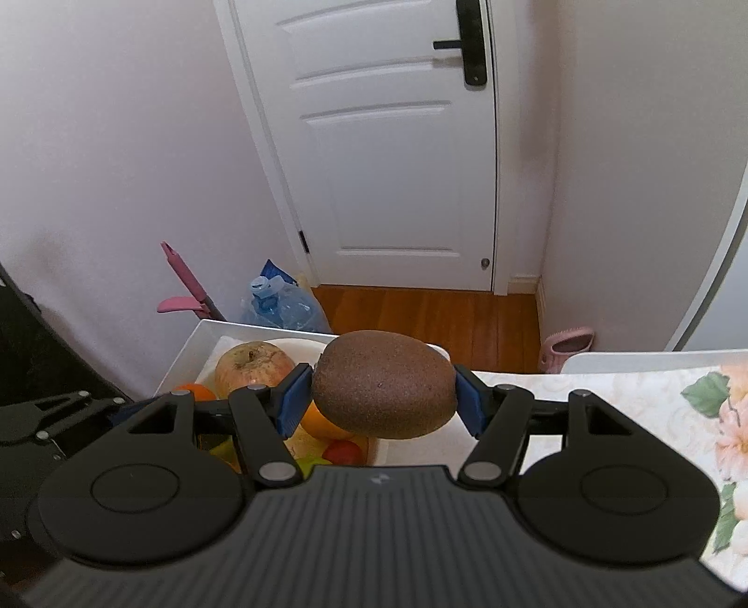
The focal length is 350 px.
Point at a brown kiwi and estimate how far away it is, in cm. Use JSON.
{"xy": [385, 385], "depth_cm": 11.5}
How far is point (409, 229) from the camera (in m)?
1.268
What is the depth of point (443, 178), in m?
1.088
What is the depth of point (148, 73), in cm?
62.2
